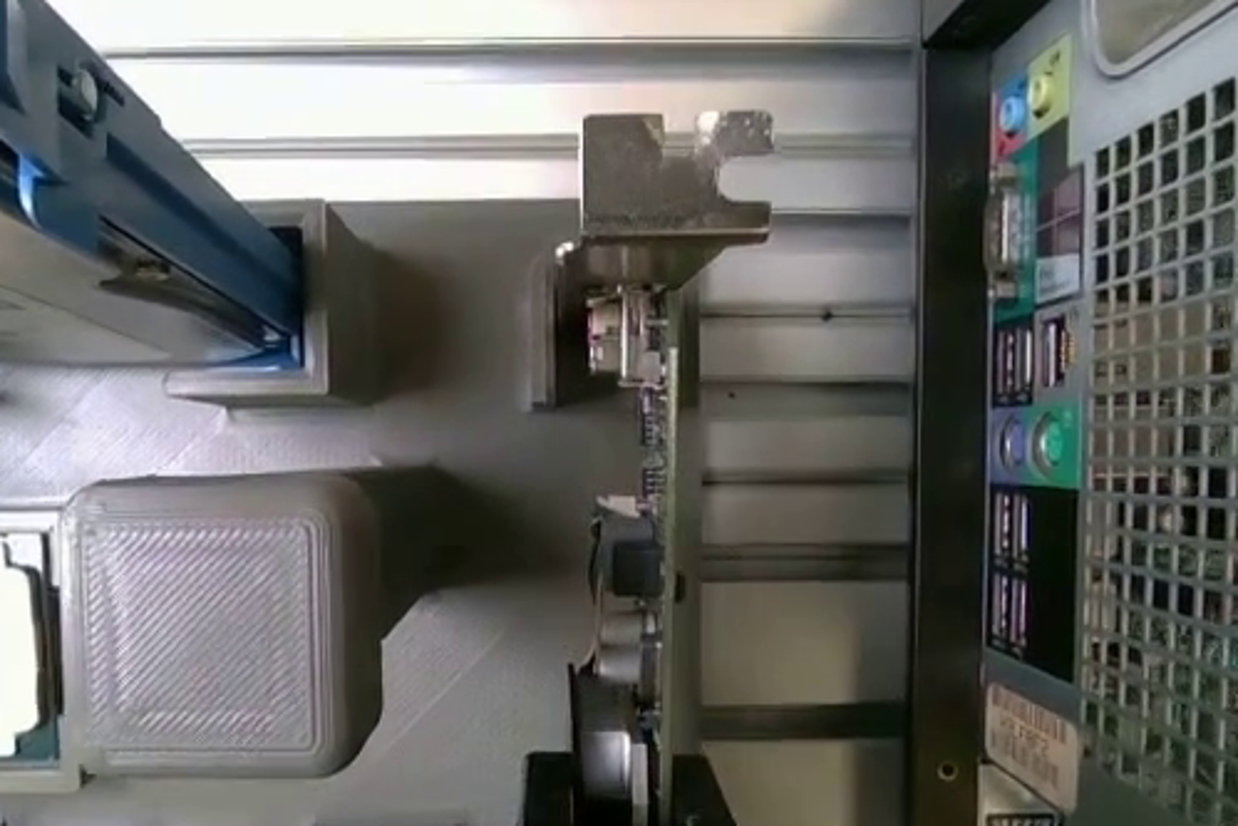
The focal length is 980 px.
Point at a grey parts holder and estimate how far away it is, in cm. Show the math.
Pixel: (231, 606)
Edges: (254, 478), (263, 775)
Span in pixels = √((263 - 254)² + (775 - 478)²) = 297 px
Actual span ≈ 2.8 cm
Depth = focal length · actual span / span in pixels = 980 · 2.8 / 297 = 9.2 cm
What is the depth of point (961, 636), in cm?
22.1
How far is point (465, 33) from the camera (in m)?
0.234
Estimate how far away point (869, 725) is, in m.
0.241
